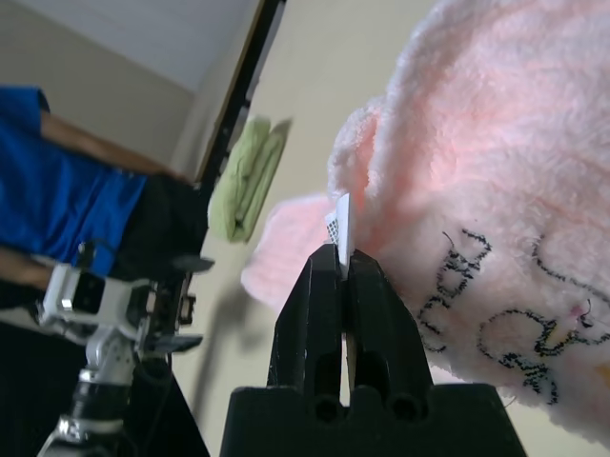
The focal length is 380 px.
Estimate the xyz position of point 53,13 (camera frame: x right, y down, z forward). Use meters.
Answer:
(-1.470, -1.304, 2.223)

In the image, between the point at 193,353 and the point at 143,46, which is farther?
the point at 143,46

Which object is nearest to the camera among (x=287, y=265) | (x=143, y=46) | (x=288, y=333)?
(x=288, y=333)

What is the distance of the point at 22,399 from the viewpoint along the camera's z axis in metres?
0.866

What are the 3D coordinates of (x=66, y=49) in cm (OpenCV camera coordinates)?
(-144.3, -112.3, 229.6)

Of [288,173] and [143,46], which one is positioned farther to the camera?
[143,46]

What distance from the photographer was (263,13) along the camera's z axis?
1268 mm

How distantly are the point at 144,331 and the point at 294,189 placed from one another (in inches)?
9.10

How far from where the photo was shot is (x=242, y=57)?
1.240 metres

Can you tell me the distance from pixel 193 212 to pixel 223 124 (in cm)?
31.9

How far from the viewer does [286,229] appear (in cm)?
40.8

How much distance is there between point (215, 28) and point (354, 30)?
6.366 ft

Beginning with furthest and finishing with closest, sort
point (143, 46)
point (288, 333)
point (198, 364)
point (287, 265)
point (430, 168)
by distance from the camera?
point (143, 46), point (198, 364), point (287, 265), point (430, 168), point (288, 333)

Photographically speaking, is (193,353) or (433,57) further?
(193,353)

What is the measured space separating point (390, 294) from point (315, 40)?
2.026 ft

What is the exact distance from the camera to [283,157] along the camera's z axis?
21.34 inches

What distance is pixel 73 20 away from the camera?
223.7 cm

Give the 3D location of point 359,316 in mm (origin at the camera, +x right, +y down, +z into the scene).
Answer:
(14, 20, 88)

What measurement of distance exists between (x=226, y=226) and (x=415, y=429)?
19.13 inches

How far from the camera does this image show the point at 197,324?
0.626 meters

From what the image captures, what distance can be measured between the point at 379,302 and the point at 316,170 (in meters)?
0.344

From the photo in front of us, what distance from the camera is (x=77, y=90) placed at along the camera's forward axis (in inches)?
92.30

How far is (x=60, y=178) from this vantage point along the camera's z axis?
3.430ft
